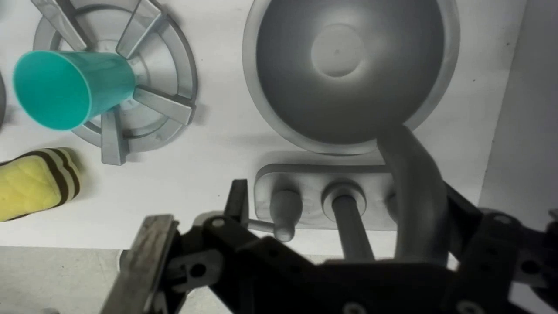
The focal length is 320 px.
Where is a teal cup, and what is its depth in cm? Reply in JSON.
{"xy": [105, 78], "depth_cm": 22.3}
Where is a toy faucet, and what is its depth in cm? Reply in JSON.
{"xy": [352, 226], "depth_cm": 23.1}
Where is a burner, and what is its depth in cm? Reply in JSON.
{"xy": [187, 72], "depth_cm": 25.9}
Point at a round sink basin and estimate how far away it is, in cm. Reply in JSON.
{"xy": [253, 74], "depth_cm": 25.1}
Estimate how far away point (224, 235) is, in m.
0.11
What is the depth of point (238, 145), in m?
0.29
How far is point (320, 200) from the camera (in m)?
0.28
